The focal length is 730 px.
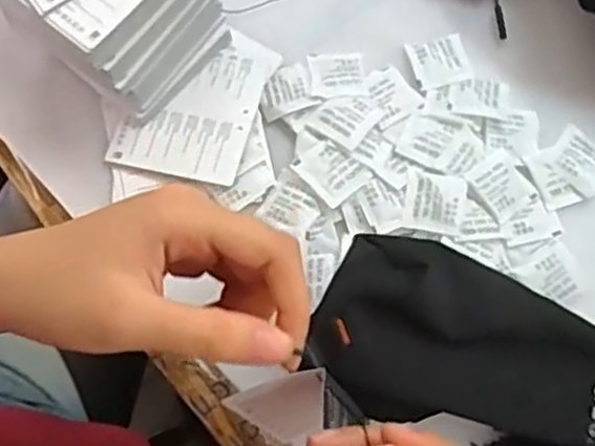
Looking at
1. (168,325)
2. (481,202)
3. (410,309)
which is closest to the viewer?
(168,325)

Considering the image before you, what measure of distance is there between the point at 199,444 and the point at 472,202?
856 mm

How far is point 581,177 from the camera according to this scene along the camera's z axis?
483mm

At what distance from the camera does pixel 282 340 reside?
26.5 cm

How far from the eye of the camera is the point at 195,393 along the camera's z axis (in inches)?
18.23

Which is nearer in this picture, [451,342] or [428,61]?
[451,342]

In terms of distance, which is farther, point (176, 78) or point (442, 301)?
point (176, 78)

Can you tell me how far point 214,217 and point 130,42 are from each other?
0.722ft

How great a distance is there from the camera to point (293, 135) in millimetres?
496

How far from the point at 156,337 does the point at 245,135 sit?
257 mm

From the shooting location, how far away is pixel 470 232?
46.7 centimetres

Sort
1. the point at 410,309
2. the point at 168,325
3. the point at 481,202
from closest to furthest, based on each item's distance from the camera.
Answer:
the point at 168,325, the point at 410,309, the point at 481,202

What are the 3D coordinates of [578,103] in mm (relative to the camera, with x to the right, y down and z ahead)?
(199, -85, 503)

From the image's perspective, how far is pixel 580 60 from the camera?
510mm

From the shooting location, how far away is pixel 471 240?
46.6 centimetres

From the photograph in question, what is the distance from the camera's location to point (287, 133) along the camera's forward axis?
1.632 ft

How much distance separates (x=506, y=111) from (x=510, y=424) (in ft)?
0.697

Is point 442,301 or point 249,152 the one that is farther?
point 249,152

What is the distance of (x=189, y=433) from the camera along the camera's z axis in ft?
3.882

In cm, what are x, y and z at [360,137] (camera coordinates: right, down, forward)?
(4.2, -5.7, 48.0)

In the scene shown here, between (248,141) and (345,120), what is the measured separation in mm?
67

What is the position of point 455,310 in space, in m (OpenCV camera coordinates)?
(0.083, 0.046, 0.378)
